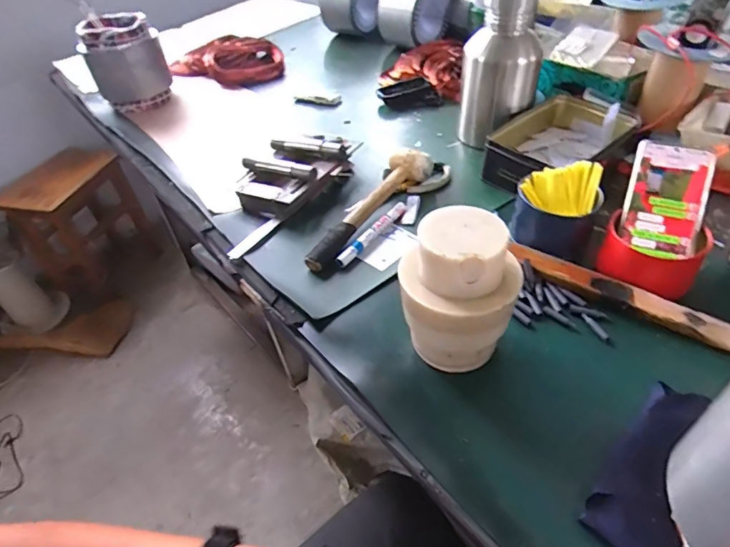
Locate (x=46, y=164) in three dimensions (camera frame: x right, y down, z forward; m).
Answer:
(-1.091, -0.373, 1.602)

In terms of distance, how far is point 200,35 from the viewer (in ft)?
4.76

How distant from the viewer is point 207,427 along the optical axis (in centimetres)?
131.8

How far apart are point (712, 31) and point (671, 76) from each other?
7.8 cm

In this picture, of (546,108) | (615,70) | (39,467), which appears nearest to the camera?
(546,108)

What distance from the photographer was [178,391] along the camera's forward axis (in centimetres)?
140.6

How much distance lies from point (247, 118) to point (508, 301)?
3.015ft

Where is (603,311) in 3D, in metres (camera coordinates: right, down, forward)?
(0.270, 0.043, 0.530)

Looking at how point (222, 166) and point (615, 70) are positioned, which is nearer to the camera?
point (615, 70)

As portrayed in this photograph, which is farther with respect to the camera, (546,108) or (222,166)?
(222,166)

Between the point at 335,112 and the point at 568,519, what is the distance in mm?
859

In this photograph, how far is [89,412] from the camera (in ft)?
4.56

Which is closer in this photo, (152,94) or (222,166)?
(152,94)

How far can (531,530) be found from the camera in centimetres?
38.2

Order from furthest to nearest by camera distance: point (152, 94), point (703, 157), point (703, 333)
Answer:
point (152, 94) → point (703, 157) → point (703, 333)

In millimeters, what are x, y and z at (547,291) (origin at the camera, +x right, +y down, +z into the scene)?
(217, 22, 557)

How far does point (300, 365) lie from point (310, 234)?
0.66 metres

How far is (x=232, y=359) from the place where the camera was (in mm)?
1514

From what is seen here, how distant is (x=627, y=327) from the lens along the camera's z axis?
518mm

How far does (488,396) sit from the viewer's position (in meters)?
0.48

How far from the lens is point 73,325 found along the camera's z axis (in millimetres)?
1566

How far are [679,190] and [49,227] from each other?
1.78 m

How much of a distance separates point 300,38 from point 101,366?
1.19 meters
